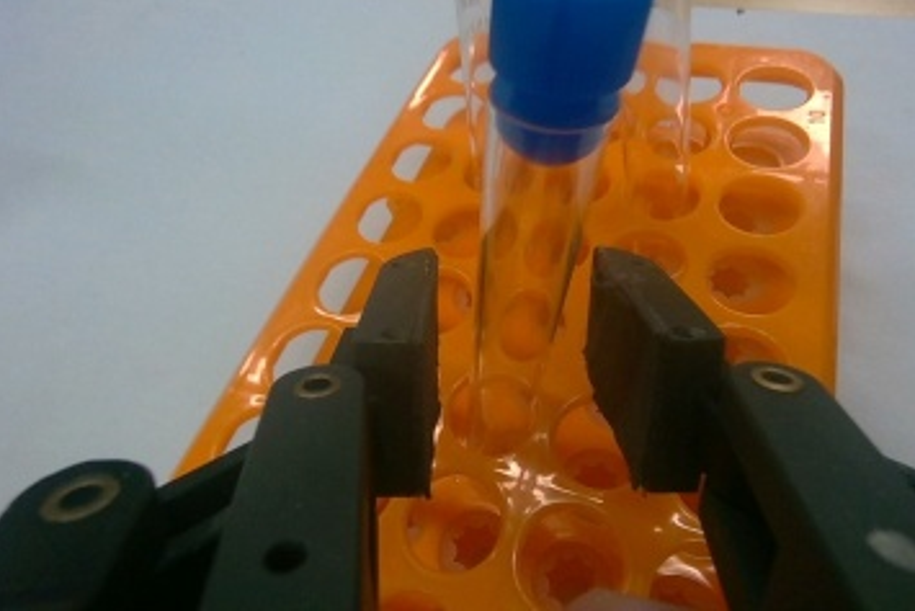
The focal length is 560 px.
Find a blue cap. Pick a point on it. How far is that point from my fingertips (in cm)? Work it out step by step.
Where the fingertips would meet: at (517, 333), depth ≈ 11.2 cm
Blue cap: at (568, 37), depth ≈ 4.7 cm
Forward = object depth - fingertip depth = 4.7 - 11.2 = -6.5 cm
Right of the fingertips ≈ -0.1 cm
Down from the fingertips ≈ -2.9 cm
Distance = sqrt(forward^2 + right^2 + down^2) = sqrt((-6.5)^2 + (-0.1)^2 + (-2.9)^2) = 7.1 cm
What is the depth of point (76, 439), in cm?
18.6
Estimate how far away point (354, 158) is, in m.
0.24
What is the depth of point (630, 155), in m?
0.15
